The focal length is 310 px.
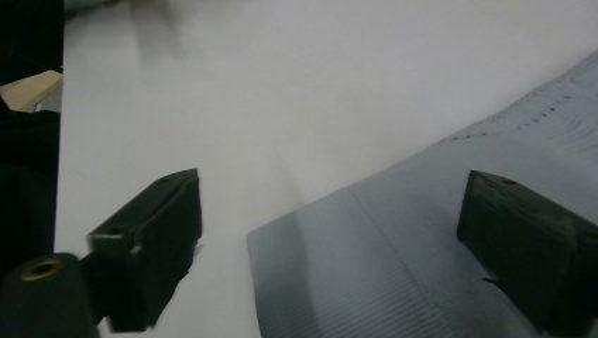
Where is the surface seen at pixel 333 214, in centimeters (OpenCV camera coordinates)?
(1.8, 2.3, 15.6)

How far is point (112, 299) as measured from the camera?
2.48 inches

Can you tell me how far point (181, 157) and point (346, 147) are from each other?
0.11m

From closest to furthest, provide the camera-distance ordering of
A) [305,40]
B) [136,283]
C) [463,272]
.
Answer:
1. [136,283]
2. [463,272]
3. [305,40]

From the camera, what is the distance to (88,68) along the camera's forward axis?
288 mm

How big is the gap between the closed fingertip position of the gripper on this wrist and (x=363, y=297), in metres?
0.04

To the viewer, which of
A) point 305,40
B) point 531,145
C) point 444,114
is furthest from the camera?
point 305,40

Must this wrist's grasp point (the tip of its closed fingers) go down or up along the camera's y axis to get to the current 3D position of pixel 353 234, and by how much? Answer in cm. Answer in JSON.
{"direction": "down", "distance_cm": 2.3}

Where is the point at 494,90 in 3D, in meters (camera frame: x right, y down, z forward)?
(0.130, -0.052, 0.201)

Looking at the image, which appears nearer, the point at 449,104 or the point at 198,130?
the point at 449,104

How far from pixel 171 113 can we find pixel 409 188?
0.598ft

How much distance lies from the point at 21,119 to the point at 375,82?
0.37 meters

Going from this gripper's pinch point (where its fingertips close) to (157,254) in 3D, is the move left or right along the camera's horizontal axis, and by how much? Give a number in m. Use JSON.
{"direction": "left", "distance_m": 0.040}

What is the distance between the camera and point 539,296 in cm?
6.5

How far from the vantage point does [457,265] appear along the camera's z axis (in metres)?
0.11

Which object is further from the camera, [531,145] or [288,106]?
[288,106]

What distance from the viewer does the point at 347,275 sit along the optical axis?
117 millimetres

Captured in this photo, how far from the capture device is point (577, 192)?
140 millimetres

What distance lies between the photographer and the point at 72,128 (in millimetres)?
245

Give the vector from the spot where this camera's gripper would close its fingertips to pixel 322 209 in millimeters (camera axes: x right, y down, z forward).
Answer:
(4, 15, 50)

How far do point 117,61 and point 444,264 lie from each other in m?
0.32

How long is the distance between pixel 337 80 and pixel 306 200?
0.10m

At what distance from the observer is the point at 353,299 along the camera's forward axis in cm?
10.6

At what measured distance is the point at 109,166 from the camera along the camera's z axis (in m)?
0.22

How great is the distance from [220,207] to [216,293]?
0.163 ft

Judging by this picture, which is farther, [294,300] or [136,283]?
[294,300]

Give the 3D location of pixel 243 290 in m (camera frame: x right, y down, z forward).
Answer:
(-0.028, 0.063, 0.158)
